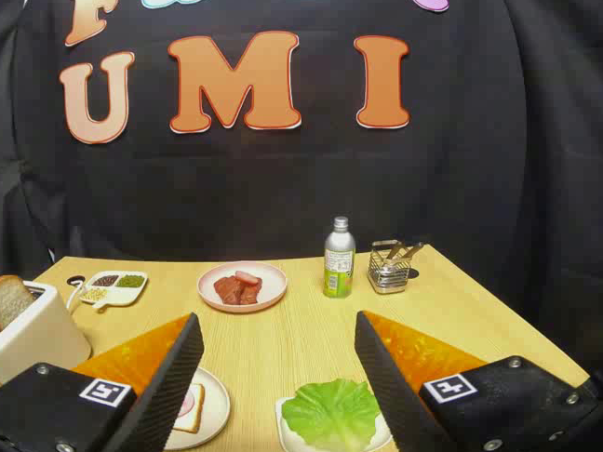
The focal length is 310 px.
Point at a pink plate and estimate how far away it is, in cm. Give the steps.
Pixel: (274, 287)
Opposite edges: (198, 287), (286, 287)
Apparent span = 286 - 198 = 88 px
Actual span ≈ 20.3 cm
Distance from the camera = focal length × actual span / apparent span = 310 × 20.3 / 88 = 71.5 cm
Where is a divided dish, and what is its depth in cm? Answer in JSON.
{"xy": [113, 287], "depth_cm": 61.5}
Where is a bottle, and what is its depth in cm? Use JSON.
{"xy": [339, 258], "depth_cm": 58.4}
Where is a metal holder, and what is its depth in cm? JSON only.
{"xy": [390, 267], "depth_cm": 60.3}
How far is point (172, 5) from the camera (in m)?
0.719
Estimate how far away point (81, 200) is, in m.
0.943
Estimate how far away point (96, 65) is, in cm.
79.0
